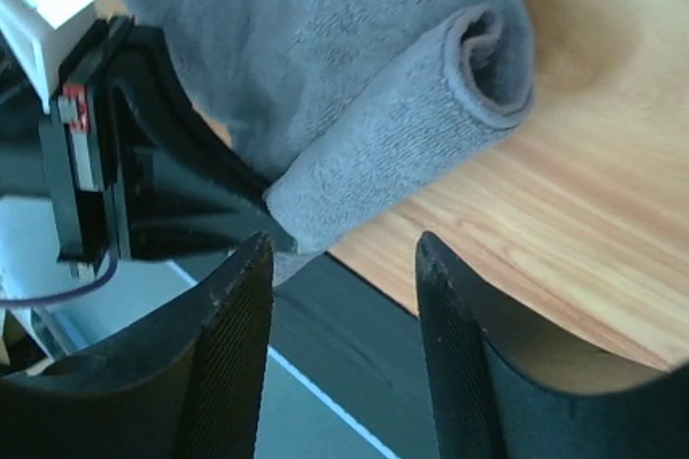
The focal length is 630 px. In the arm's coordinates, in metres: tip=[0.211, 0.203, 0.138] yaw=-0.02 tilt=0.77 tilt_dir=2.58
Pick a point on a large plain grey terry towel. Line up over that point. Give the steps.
Large plain grey terry towel: at (342, 13)
Spot straight below the gripper: (524, 115)
Offset right in the image ≈ -0.093 m
Offset up in the image ≈ 0.015 m
Image right, in the arm's axes = (cos(yaw), sin(yaw)) = (cos(-0.02), sin(-0.02)) = (1.000, -0.020)
Image up, in the arm's axes = (-sin(yaw), cos(yaw)) = (0.020, 1.000)
Move = offset right * image right + offset up * image up = -0.093 * (1.000, -0.020) + 0.015 * (0.020, 1.000) = (-0.093, 0.017) m
Target = tip + move = (0.211, 0.203) + (-0.093, 0.017) = (0.118, 0.220) m
Distance to move = sqrt((-0.093)^2 + 0.017^2) = 0.095 m
Lined up to begin with (within 0.02 m)? 0.095 >= 0.02, so no
